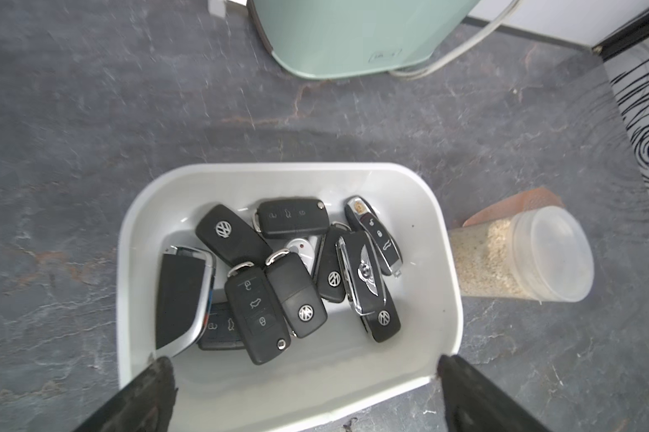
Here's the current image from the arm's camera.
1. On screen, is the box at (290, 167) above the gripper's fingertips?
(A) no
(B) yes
(B)
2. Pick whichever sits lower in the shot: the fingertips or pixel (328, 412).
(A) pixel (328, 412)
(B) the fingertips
(A)
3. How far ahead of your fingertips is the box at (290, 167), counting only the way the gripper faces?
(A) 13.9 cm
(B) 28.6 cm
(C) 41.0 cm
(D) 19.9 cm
(A)
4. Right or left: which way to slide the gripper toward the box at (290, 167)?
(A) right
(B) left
(B)
